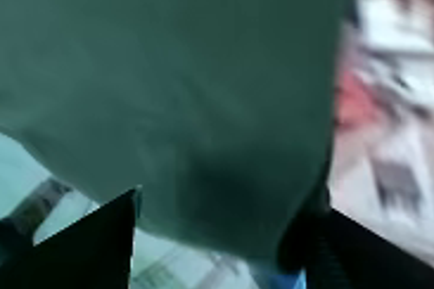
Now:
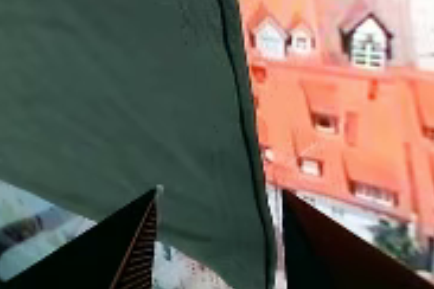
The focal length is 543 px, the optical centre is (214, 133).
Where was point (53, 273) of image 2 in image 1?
on the gripper
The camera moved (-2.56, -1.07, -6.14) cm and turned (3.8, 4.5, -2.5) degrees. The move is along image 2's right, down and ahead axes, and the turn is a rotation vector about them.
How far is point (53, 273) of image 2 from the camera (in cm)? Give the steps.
Same point in image 1: it moves with the camera, so can't triangulate
Depth by eye ≈ 14.8 cm
